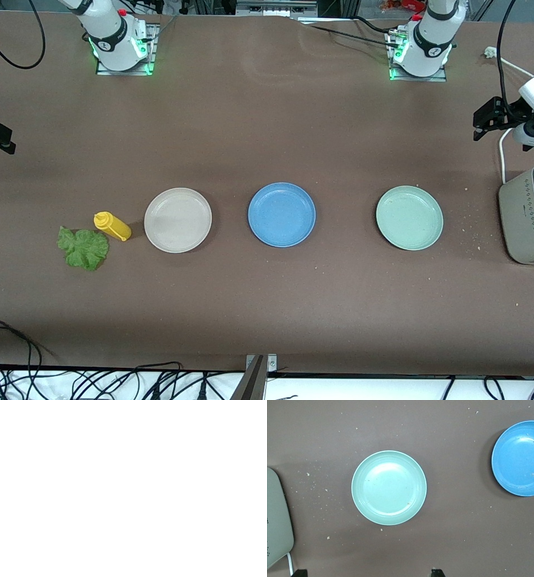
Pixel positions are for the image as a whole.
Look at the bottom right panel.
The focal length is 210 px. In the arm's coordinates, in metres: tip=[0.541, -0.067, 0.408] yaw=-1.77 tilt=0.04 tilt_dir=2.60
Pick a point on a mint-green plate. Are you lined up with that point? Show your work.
Mint-green plate: pixel (389, 487)
Where the gripper would land: (381, 498)
Gap right in the image: about 0.020 m
Gap up in the image: about 0.031 m
Image right, in the arm's axes = (cos(yaw), sin(yaw)) = (cos(-1.77), sin(-1.77)) = (-0.198, -0.980)
Image up, in the arm's axes = (-sin(yaw), cos(yaw)) = (0.980, -0.198)
Move = gap right * image right + gap up * image up = 0.020 * (-0.198, -0.980) + 0.031 * (0.980, -0.198) = (0.026, -0.026) m
Goal = tip + move = (0.541, -0.067) + (0.026, -0.026) = (0.567, -0.093) m
Distance to move = sqrt(0.026^2 + (-0.026)^2) = 0.037 m
Lined up (within 0.02 m)? 0.037 >= 0.02, so no
